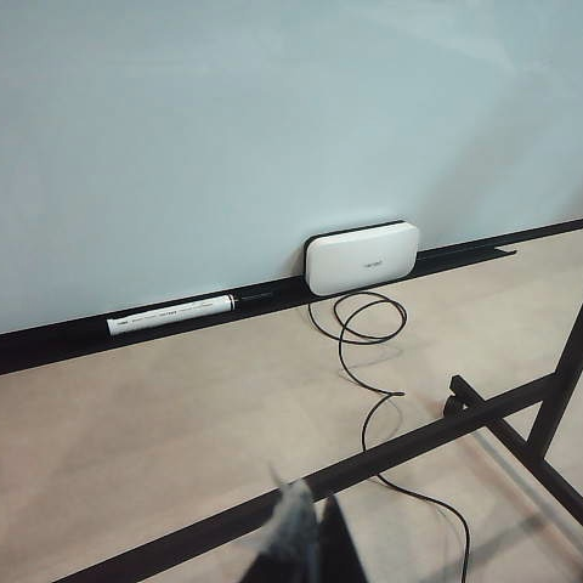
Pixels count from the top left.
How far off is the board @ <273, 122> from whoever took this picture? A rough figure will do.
About 47 centimeters
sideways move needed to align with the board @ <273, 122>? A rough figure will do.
7 centimeters left
